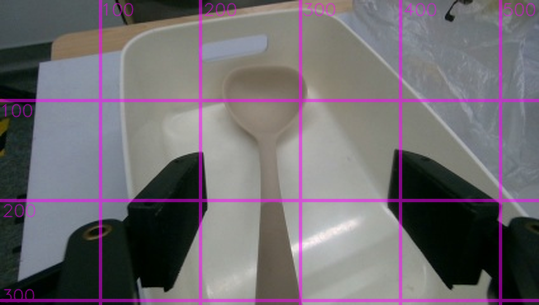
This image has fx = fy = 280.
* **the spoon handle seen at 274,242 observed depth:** 14.8cm
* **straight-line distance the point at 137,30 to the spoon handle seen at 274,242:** 42.3cm
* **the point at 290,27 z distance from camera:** 27.7cm
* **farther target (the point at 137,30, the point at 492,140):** The point at 137,30
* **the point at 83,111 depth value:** 29.8cm
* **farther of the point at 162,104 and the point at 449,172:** The point at 162,104
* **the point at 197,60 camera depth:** 27.0cm
